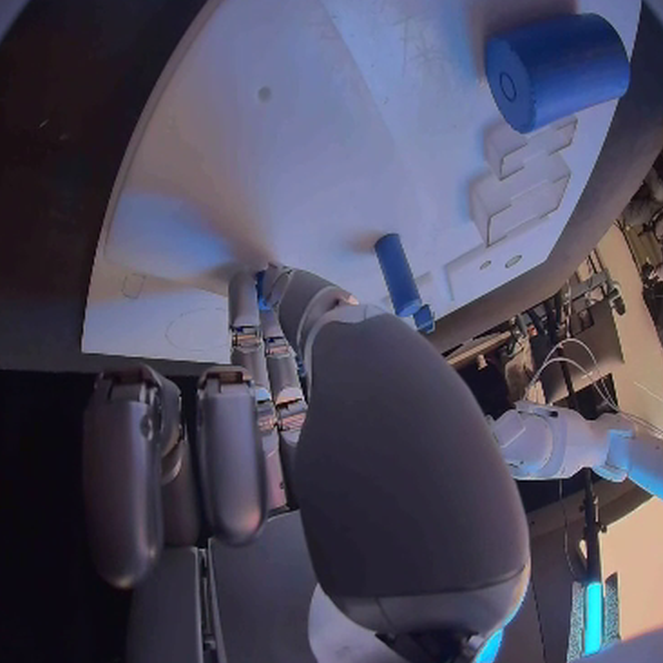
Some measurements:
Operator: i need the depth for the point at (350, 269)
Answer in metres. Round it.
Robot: 0.18 metres.
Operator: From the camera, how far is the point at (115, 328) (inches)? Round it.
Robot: 5 inches.
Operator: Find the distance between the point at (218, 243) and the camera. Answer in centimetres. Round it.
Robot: 12 centimetres.
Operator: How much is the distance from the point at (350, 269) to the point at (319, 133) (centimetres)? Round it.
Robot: 10 centimetres.
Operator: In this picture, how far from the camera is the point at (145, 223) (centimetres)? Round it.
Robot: 9 centimetres.
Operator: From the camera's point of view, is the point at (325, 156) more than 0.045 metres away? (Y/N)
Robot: Y.
